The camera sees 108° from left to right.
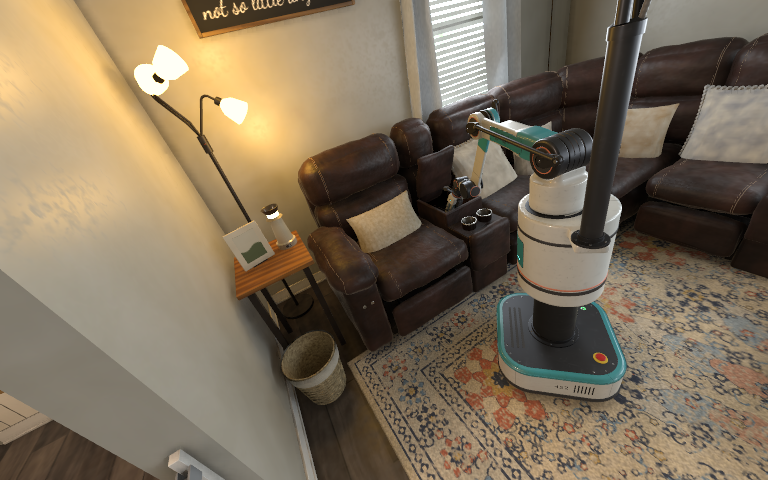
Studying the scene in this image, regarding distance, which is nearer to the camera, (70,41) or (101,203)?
(101,203)

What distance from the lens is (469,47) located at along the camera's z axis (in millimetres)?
2286

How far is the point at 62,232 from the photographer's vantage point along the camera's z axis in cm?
52.6

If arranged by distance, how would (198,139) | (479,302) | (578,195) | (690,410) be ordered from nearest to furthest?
1. (578,195)
2. (690,410)
3. (198,139)
4. (479,302)

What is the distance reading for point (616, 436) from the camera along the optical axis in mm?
1063

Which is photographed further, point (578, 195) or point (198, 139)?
point (198, 139)

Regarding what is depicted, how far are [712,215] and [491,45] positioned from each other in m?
1.779

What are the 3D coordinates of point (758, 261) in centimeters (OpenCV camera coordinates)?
(189.6, 10.9, 142.1)

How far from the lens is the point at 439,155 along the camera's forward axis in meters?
1.757

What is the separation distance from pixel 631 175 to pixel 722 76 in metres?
0.713

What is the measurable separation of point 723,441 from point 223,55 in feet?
8.940

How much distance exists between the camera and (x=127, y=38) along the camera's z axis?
1336 mm

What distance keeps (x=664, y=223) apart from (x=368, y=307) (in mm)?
1824

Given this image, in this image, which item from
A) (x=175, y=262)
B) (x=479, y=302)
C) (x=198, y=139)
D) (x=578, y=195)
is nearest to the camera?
(x=578, y=195)

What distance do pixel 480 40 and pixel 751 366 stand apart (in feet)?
8.093

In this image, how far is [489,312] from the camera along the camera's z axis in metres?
1.668

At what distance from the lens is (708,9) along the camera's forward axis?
1.817m

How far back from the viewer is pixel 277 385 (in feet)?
4.454

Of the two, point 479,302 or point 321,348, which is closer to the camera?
point 321,348

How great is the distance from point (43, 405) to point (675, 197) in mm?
2529

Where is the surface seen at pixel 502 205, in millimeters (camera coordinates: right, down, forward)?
(750, -218, 1777)

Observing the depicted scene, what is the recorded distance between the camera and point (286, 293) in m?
2.232

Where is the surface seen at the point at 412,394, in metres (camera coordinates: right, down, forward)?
(0.140, 0.759, 1.379)
